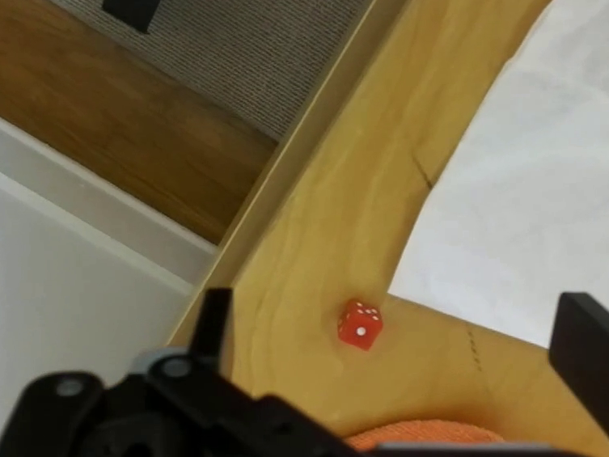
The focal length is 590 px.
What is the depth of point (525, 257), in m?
0.256
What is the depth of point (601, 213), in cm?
24.8
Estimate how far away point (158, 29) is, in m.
0.978
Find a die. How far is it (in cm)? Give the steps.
Pixel: (359, 324)
Opposite edges: (351, 345), (368, 305)
Size in pixels = sqrt((368 - 351)^2 + (345 - 305)^2) = 43 px
True size ≈ 1.9 cm
Depth = focal length * true size / size in pixels = 590 * 1.9 / 43 = 26.1 cm
